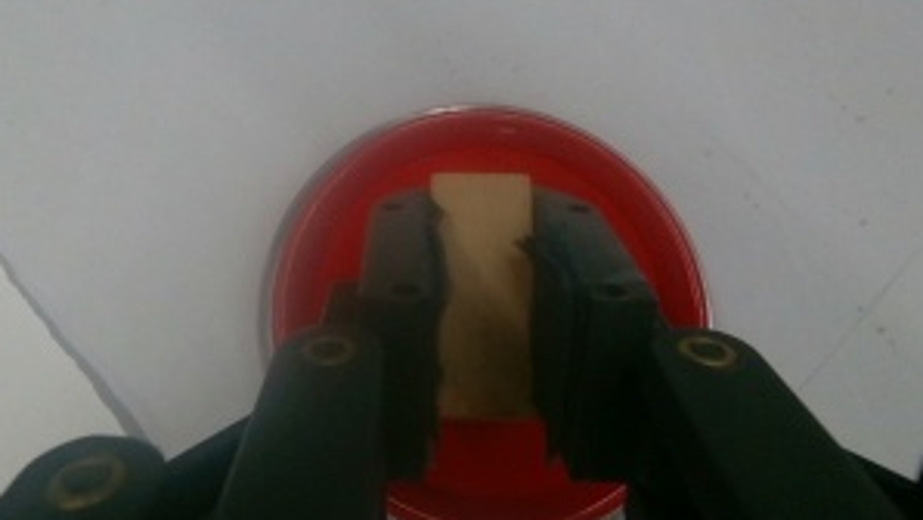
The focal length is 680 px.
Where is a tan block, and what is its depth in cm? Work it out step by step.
Pixel: (481, 292)
Opposite edges: (481, 174), (484, 418)
Apparent size = √((484 - 481)² + (418 - 174)²) = 244 px
Physical size ≈ 3.5 cm
Depth = focal length × physical size / apparent size = 680 × 3.5 / 244 = 9.8 cm
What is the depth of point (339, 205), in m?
0.121
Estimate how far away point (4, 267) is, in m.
0.127
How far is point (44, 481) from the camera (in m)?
0.059
